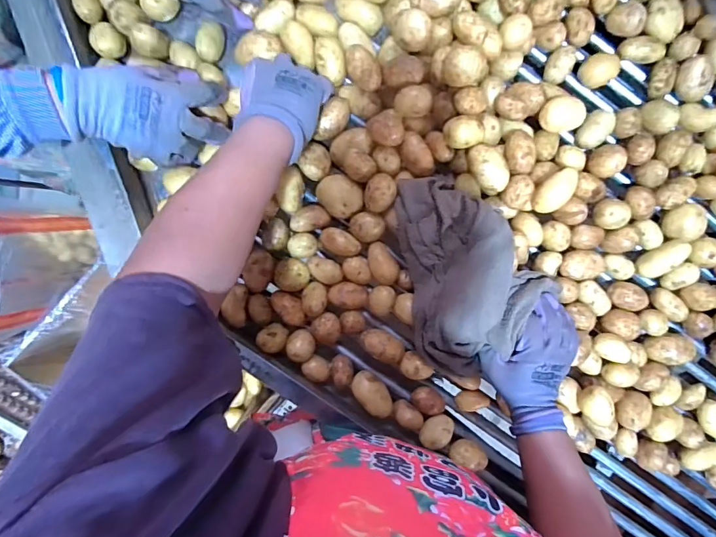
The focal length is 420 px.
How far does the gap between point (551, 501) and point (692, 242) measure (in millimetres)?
354

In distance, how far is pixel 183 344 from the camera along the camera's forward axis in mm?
281

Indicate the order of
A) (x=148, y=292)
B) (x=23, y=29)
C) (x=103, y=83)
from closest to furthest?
(x=148, y=292), (x=103, y=83), (x=23, y=29)

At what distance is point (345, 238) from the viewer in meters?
0.512

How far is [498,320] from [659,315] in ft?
0.719

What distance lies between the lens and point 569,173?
0.467m

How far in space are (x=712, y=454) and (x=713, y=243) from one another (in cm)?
26.7

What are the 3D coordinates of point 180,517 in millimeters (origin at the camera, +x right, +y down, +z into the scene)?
(-87, 125, 207)

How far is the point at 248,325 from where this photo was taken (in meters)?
0.532

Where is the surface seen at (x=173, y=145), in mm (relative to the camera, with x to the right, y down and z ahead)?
(-199, -132, 491)

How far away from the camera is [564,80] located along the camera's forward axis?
509 mm

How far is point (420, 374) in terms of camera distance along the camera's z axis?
507 mm

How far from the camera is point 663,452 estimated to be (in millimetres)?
475

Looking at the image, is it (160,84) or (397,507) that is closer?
(397,507)

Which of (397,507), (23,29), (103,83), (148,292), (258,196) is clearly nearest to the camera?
(397,507)

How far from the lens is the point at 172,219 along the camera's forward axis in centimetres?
34.0

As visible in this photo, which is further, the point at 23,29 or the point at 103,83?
the point at 23,29

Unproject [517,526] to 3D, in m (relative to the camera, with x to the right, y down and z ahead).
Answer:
(0.109, 0.176, 0.264)

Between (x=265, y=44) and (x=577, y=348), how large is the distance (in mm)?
496

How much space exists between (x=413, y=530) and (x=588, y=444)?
13.86 inches

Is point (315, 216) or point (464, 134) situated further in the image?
point (315, 216)

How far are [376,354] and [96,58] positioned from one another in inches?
19.28

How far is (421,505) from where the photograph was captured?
0.274 m
